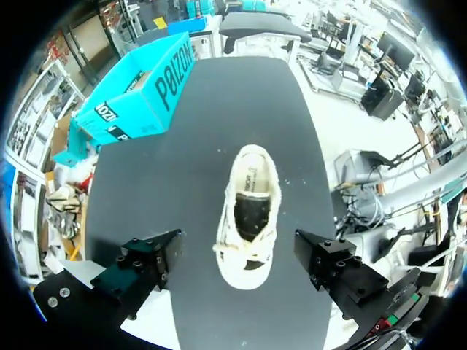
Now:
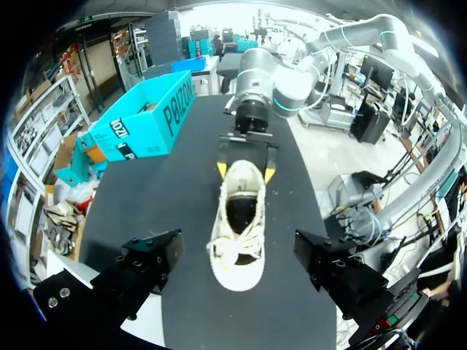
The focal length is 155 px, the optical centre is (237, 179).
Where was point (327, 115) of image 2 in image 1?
[338, 83]
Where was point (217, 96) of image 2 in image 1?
[219, 59]
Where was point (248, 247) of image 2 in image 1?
[257, 255]
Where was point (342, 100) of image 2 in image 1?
[356, 70]
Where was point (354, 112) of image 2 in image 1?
[367, 85]
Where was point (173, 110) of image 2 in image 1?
[168, 81]
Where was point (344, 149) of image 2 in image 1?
[353, 121]
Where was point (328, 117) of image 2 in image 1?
[340, 85]
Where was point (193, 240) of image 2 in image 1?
[196, 235]
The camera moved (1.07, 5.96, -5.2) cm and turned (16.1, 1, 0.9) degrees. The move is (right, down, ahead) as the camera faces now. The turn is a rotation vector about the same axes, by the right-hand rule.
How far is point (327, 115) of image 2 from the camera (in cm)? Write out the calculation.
In image 1: (338, 83)
Lens distortion: too large to triangulate
Depth by eye: about 158.5 cm
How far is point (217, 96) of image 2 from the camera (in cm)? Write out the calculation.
In image 1: (219, 59)
Lens distortion: too large to triangulate
Depth by eye: about 66.6 cm
